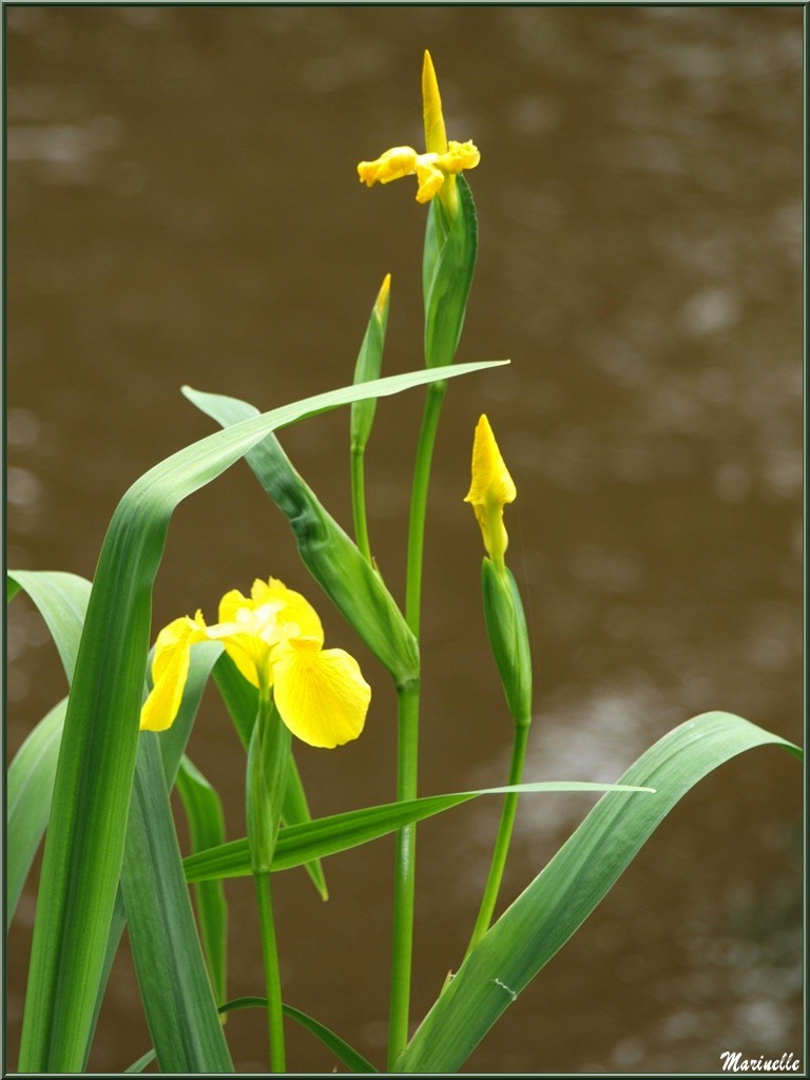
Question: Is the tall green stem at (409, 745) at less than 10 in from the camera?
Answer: No.

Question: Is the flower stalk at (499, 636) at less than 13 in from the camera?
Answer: No.

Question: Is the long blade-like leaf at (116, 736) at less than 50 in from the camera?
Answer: Yes.

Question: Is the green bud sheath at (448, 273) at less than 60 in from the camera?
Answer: Yes.

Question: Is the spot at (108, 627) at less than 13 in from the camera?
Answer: No.

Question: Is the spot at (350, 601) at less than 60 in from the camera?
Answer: Yes.

